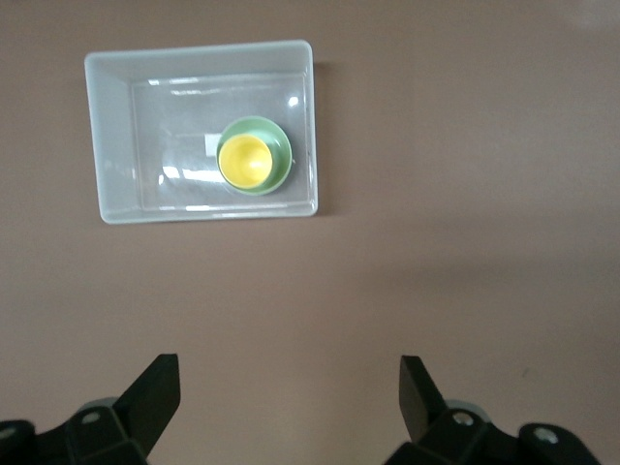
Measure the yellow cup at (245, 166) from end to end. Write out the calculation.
True size ≈ 7.8 cm
Endpoints: (245, 134), (245, 188)
Size in the image = 188 − 134 = 54 px
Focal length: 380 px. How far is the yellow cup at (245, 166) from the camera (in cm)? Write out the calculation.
Depth = focal length × true size ÷ size in the image = 380 × 7.8 ÷ 54 = 54.9 cm
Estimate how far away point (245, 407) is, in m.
0.682
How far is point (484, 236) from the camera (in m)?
0.633
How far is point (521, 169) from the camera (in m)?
0.618
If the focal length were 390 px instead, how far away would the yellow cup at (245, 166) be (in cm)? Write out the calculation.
Depth = focal length × true size ÷ size in the image = 390 × 7.8 ÷ 54 = 56.3 cm
